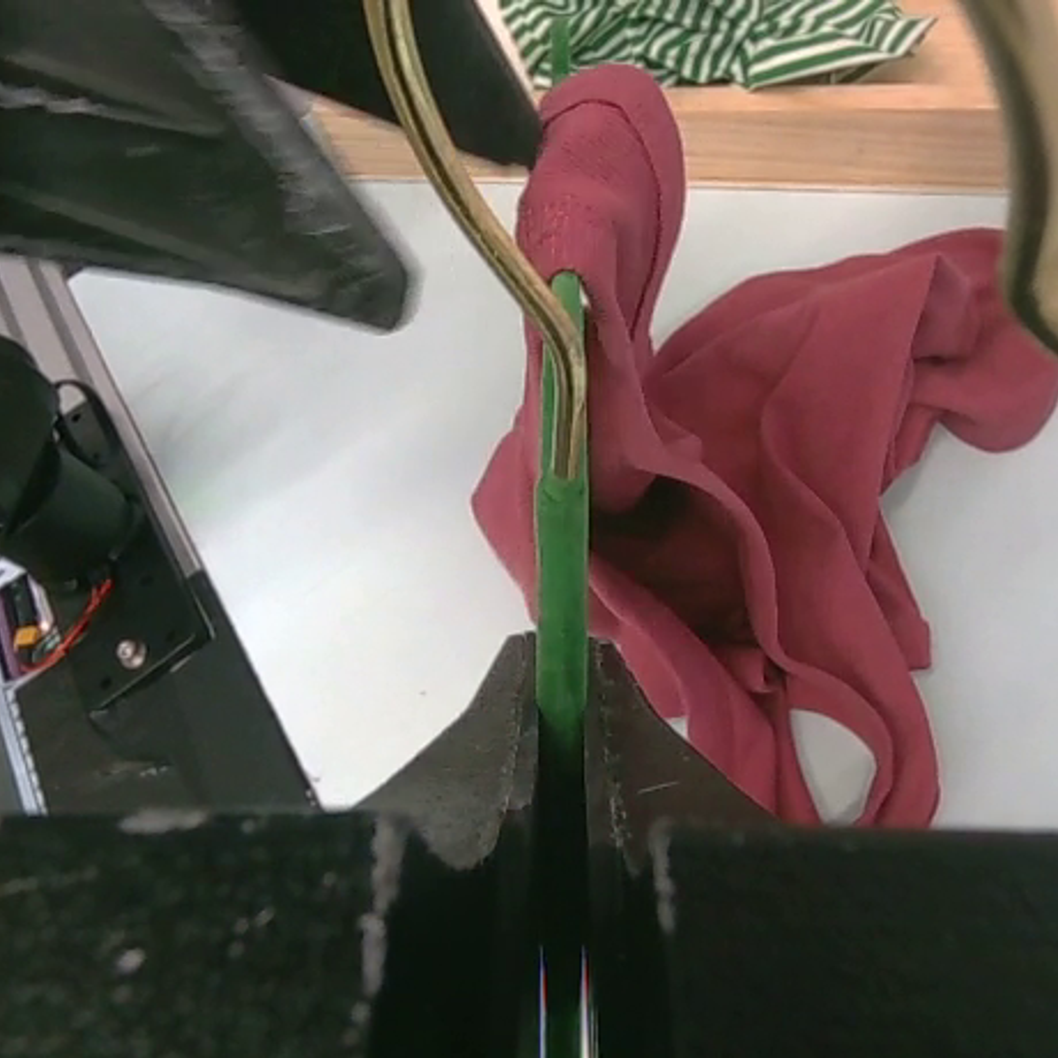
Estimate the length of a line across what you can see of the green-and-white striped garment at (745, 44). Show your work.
True span ~ 21.7 cm
Endpoints: (518, 44), (916, 44)
Apparent span = 916 - 518 = 398 px
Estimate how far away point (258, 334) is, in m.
0.546
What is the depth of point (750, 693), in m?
0.345
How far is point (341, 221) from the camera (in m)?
0.132
